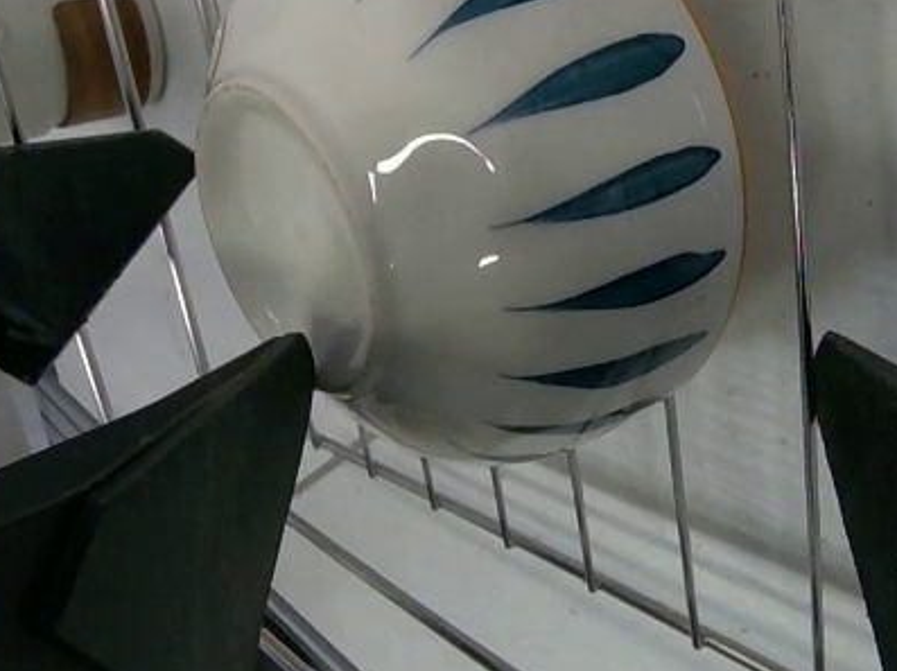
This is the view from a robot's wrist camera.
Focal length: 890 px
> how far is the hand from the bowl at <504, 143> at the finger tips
About 43 millimetres.
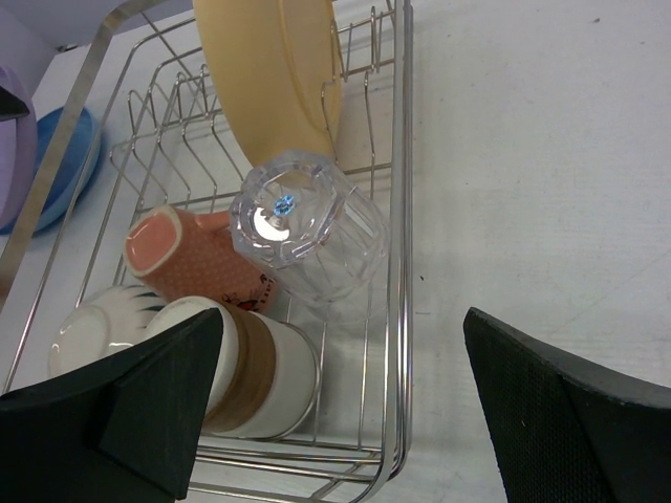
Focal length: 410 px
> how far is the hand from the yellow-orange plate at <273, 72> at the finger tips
About 136 millimetres.
